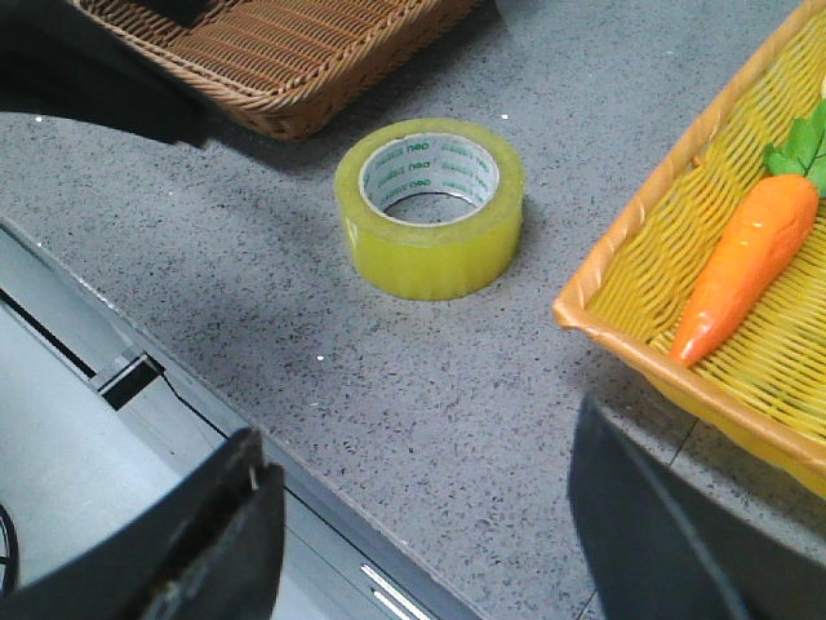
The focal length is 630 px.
(1) When shrinking the frame from the left edge only, which survives the crop longest, the tape or the toy carrot?
Solution: the toy carrot
(2) If I widen the canvas only on the side opposite where the toy carrot lies relative to the gripper, do I extend the left or right edge?
Solution: left
